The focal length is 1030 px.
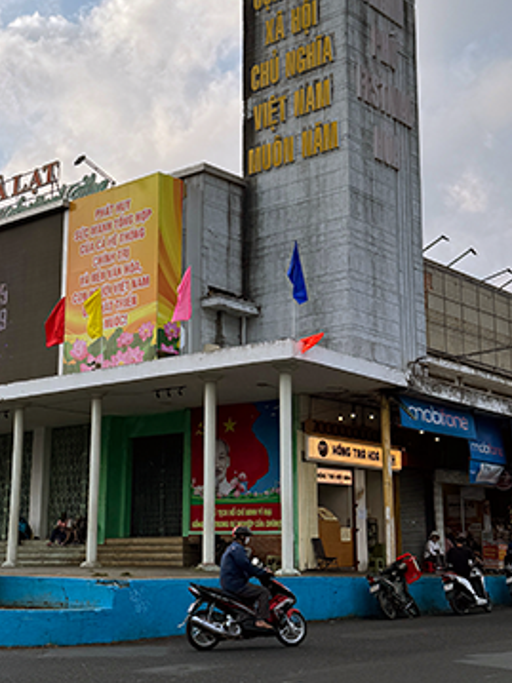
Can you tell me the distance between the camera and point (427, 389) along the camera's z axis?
22.4m

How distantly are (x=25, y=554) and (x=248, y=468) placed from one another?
6607 millimetres

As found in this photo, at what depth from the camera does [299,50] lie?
2719 centimetres

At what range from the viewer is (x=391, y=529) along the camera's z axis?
2197cm

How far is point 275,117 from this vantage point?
27304 mm

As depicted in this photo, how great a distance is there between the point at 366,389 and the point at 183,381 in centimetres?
396

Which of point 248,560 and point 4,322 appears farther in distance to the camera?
point 4,322

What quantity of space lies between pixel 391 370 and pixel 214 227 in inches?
288

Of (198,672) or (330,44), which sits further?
(330,44)

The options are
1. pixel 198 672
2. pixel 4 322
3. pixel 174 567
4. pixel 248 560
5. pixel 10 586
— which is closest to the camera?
pixel 198 672

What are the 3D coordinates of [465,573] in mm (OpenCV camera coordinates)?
(4145, 4599, 20658)

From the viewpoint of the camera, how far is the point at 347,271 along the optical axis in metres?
25.2

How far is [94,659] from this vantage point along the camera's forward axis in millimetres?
12131

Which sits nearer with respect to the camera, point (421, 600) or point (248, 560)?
point (248, 560)

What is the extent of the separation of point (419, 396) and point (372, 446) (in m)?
2.55

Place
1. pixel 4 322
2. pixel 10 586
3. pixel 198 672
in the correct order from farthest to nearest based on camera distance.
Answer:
pixel 4 322 → pixel 10 586 → pixel 198 672

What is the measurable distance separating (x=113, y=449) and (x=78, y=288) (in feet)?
14.7

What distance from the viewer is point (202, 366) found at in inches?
792

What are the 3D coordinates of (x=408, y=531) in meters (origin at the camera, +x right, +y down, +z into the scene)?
(4.32, 5.40, 29.51)

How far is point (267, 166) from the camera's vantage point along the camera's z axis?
2724 cm

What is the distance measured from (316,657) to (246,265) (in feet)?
52.4

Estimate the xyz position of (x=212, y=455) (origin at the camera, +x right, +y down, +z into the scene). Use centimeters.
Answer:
(-84, 215, 1945)

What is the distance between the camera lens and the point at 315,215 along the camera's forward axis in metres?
26.1
